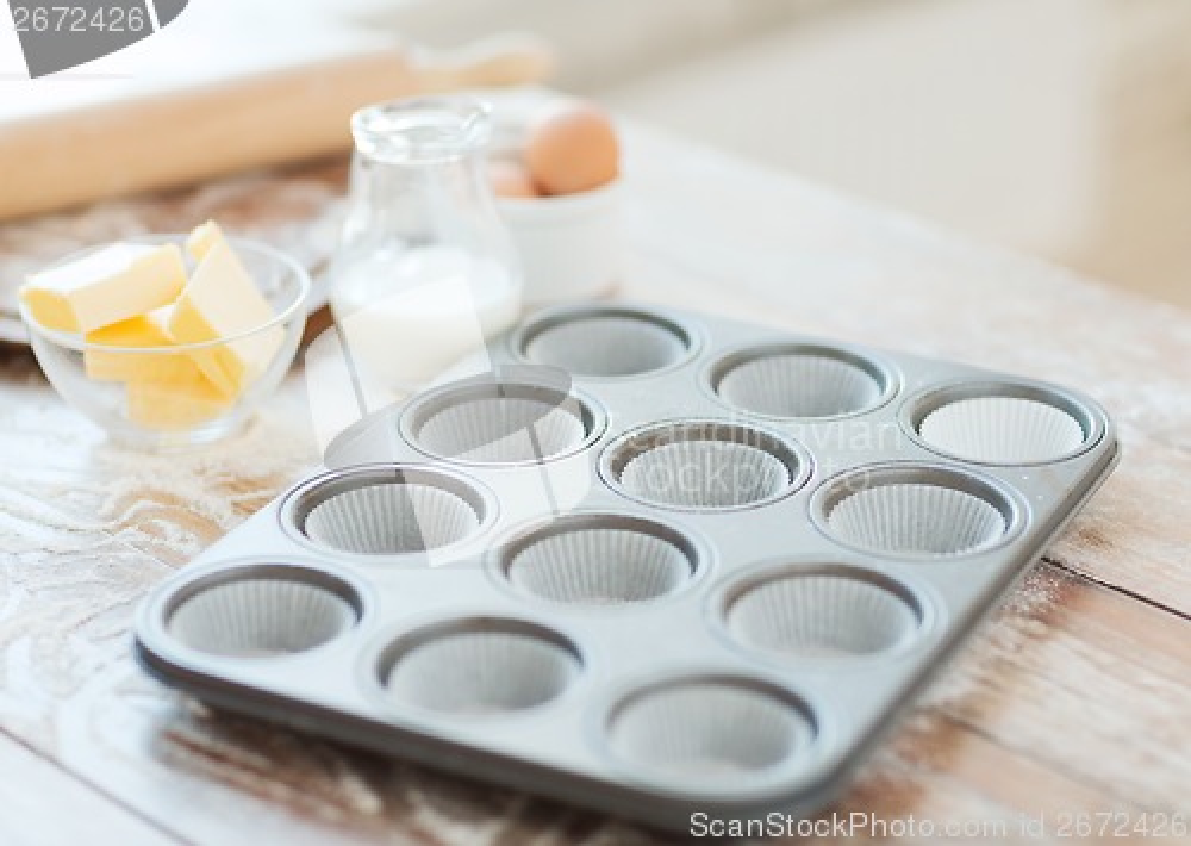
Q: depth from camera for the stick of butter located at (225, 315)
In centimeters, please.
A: 106.4 centimeters
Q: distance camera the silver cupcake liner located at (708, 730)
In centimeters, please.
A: 88.2 centimeters
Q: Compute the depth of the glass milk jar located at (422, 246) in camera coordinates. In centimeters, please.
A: 116.4 centimeters
